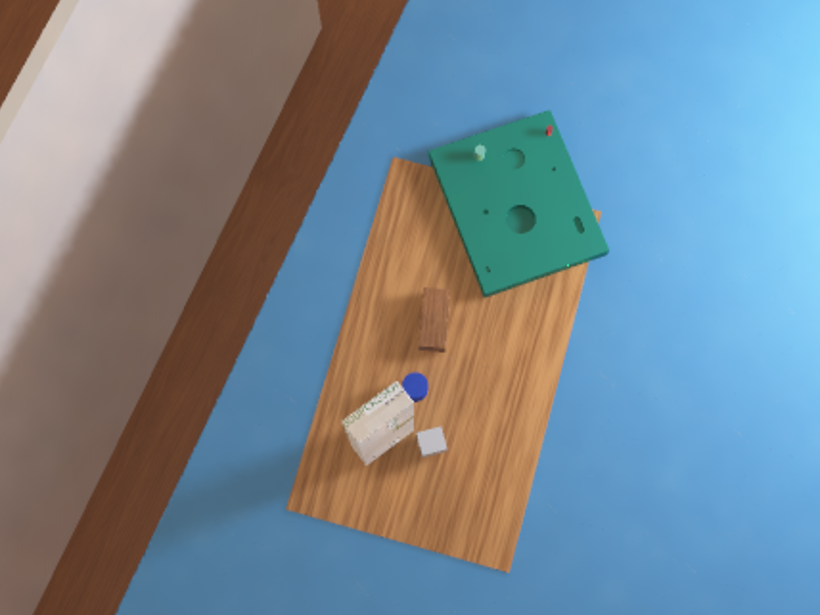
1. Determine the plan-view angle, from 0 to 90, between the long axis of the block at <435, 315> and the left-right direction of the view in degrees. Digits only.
85
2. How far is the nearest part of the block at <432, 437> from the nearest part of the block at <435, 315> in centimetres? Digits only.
9.1
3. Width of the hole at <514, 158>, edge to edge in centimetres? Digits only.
2.6
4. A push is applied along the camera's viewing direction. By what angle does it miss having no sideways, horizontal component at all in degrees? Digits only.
16
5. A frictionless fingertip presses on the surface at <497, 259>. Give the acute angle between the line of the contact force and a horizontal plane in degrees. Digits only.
89
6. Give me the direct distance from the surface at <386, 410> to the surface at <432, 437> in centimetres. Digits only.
16.1
